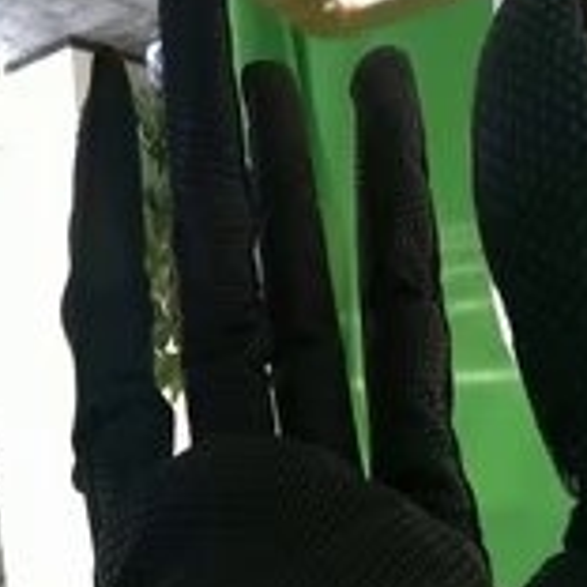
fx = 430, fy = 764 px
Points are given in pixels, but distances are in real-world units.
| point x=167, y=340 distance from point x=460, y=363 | 1.94 m |
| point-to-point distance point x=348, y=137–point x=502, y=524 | 0.74 m |
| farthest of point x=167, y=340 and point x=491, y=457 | Point x=167, y=340 |
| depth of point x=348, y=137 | 1.21 m |
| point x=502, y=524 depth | 1.22 m |
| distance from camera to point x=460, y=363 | 1.08 m |
